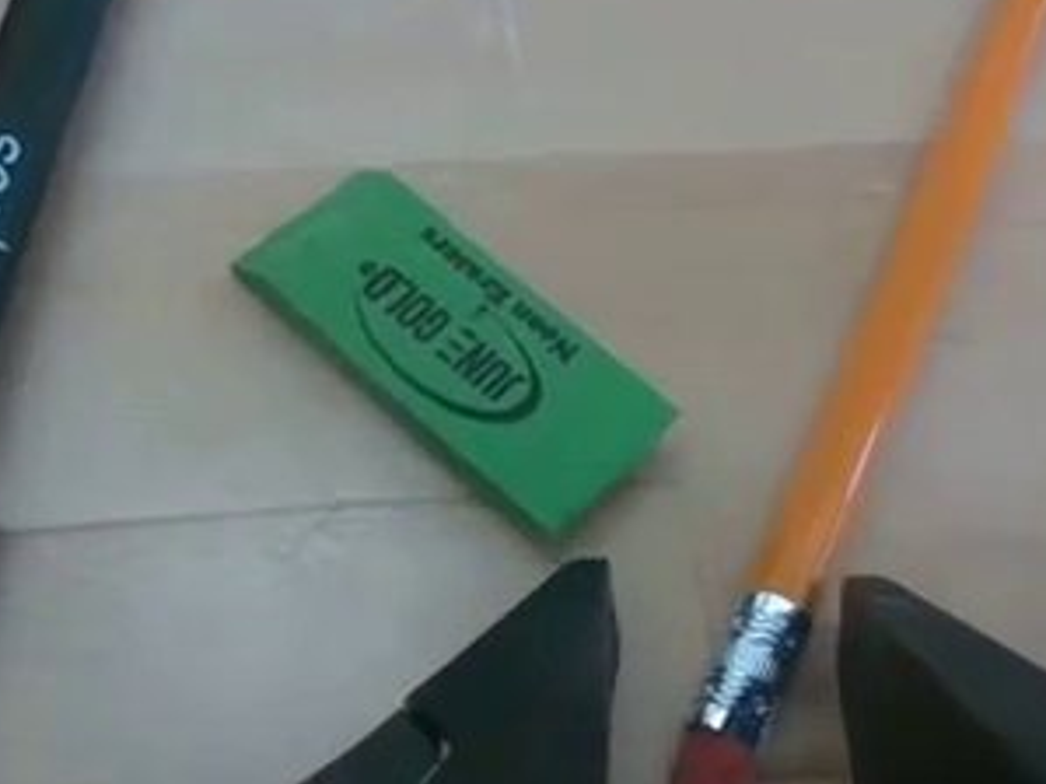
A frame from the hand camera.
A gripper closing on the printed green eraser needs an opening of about 1.8 centimetres.
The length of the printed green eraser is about 3.9 centimetres.
